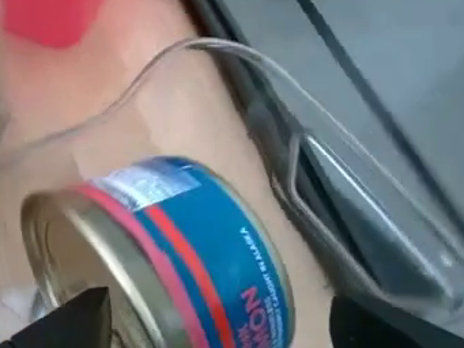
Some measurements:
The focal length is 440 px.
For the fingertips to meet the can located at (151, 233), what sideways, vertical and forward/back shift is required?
left 0.02m, then up 0.02m, then back 0.00m
